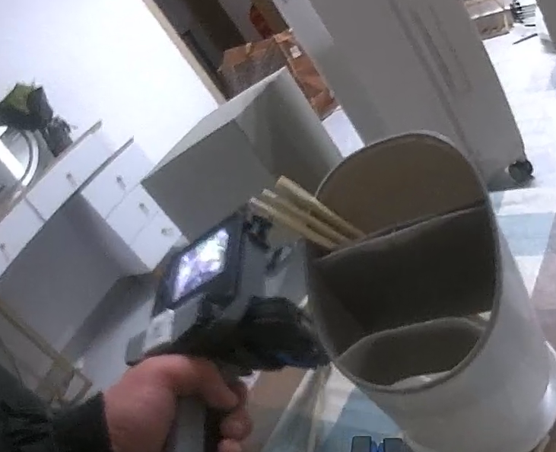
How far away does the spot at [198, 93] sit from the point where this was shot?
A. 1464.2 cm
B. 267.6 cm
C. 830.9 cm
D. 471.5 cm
B. 267.6 cm
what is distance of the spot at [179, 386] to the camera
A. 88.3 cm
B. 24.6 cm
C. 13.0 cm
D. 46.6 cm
B. 24.6 cm
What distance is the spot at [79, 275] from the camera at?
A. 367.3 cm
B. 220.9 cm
B. 220.9 cm
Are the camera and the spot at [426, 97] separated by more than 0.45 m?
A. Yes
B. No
A. Yes
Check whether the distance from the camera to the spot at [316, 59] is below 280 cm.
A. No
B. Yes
B. Yes
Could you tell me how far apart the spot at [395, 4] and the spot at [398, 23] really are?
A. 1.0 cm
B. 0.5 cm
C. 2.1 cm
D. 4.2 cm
D. 4.2 cm
